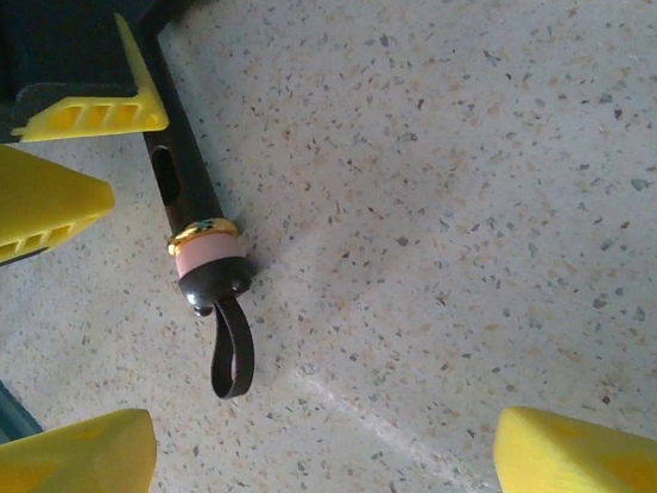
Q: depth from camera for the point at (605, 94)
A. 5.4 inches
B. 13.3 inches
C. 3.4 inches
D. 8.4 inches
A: A. 5.4 inches
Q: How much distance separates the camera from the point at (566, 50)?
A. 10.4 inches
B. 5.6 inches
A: B. 5.6 inches
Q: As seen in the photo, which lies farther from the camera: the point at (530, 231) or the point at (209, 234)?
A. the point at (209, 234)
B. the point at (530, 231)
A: A. the point at (209, 234)
